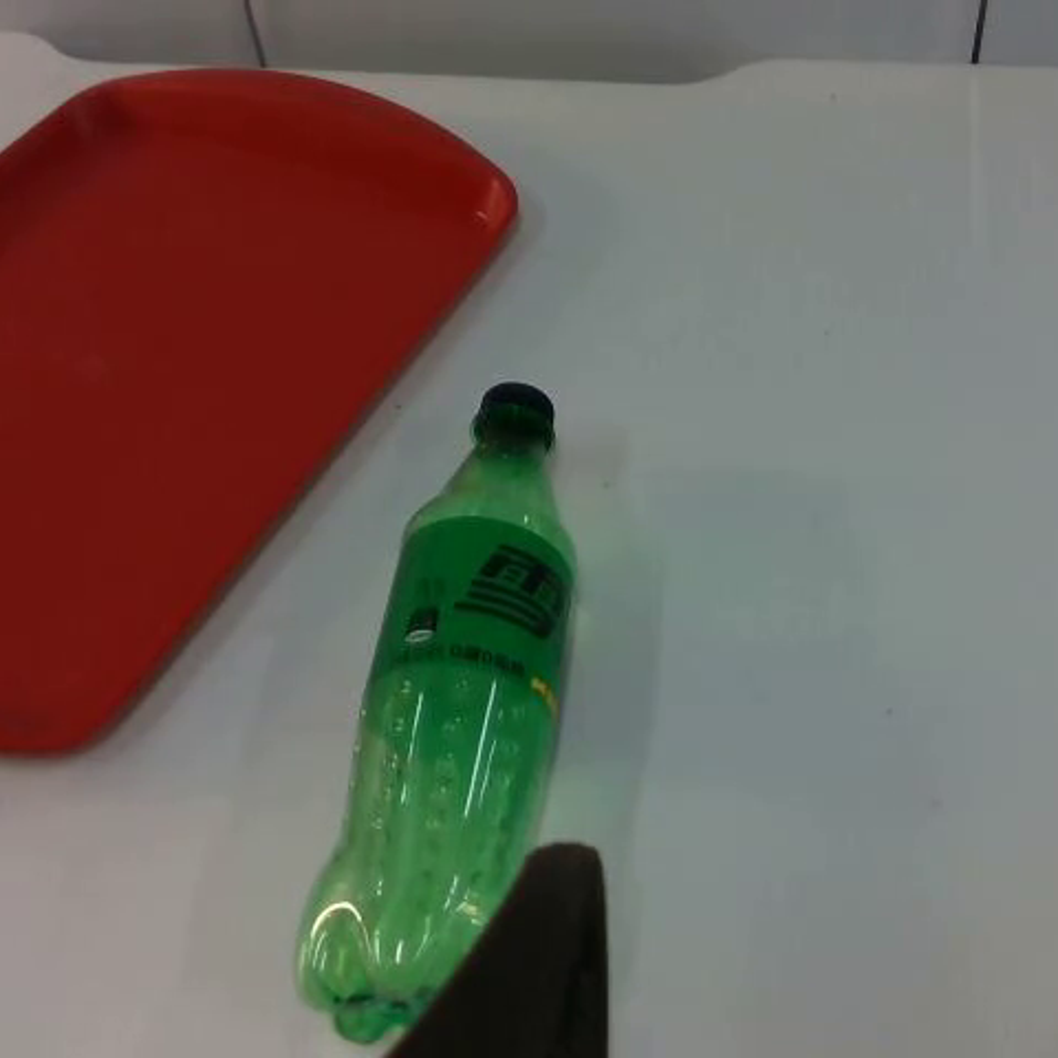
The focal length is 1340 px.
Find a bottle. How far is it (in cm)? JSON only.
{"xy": [457, 728], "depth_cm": 39.5}
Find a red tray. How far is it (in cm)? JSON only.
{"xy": [212, 254], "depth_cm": 62.8}
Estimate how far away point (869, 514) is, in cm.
51.9
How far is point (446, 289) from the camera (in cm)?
59.6
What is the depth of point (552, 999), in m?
0.087
